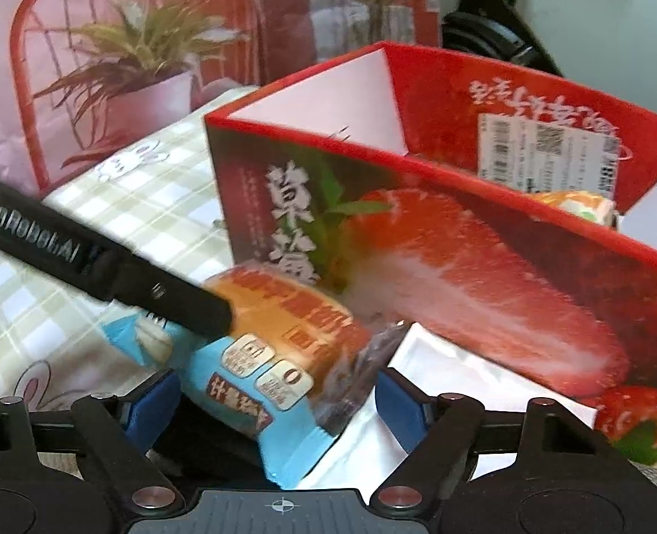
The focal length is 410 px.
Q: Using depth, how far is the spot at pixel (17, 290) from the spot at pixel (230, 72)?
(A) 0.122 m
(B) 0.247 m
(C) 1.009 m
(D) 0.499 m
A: D
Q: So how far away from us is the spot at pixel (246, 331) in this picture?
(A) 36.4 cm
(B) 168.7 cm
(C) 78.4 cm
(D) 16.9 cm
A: D
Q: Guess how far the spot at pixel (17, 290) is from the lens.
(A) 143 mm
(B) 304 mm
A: B
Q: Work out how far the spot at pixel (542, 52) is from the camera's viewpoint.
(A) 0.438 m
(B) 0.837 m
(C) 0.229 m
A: B
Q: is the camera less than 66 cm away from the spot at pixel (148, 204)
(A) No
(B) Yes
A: B
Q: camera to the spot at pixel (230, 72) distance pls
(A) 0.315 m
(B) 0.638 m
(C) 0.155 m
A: B
